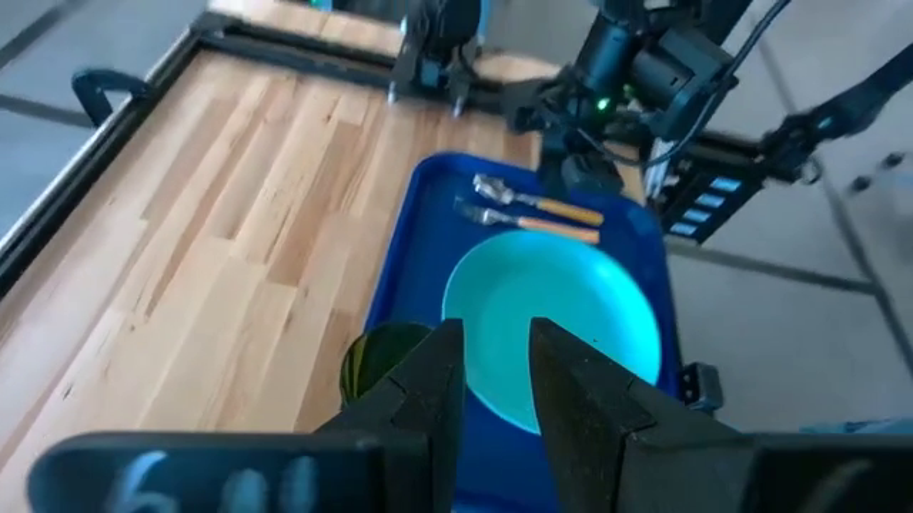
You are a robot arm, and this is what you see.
| remaining stroke from the gripper tips to the tray located at <502, 472> (cm) | 27 |
| sideways move to the tray located at <502, 472> (cm) | right by 3 |
| vertical aim offset for the tray located at <502, 472>, gripper frame (cm) | down by 30 |
